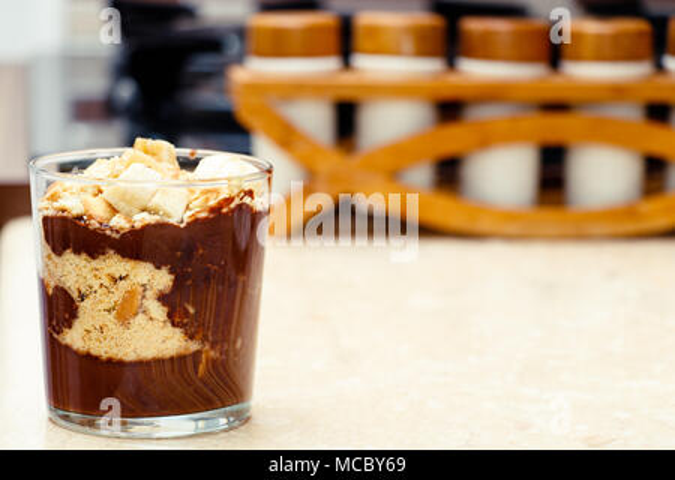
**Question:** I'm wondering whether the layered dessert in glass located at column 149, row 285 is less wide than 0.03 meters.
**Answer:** nope

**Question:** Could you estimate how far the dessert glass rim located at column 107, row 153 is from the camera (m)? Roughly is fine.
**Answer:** 0.63 meters

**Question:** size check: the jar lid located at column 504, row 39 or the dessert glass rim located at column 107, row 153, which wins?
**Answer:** the dessert glass rim

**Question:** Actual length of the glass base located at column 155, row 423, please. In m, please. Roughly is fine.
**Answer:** 0.07 meters

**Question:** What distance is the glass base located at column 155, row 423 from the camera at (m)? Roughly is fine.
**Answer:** 0.60 meters

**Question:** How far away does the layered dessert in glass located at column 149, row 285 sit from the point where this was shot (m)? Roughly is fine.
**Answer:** 0.58 meters

